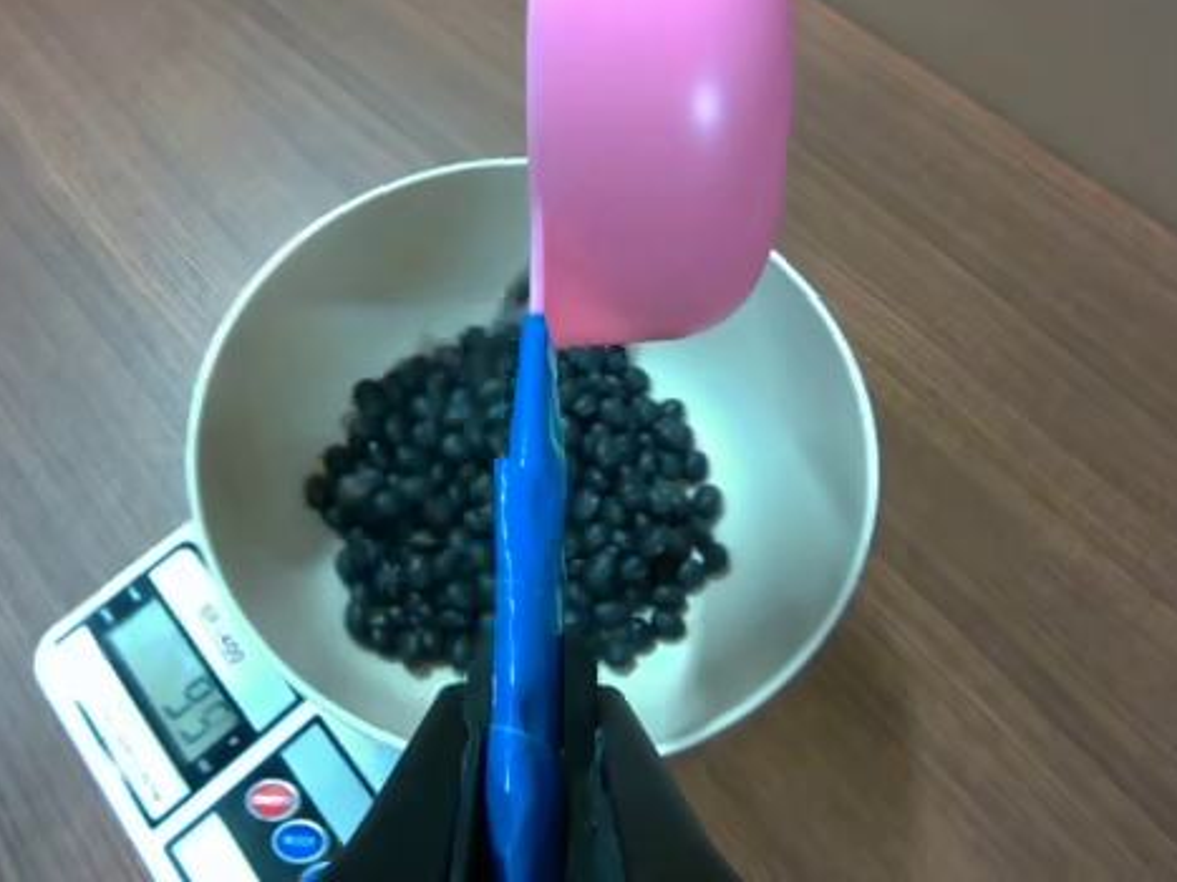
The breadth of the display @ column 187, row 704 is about 0.020m.
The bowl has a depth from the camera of 0.252m.
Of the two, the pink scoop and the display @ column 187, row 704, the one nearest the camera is the pink scoop.
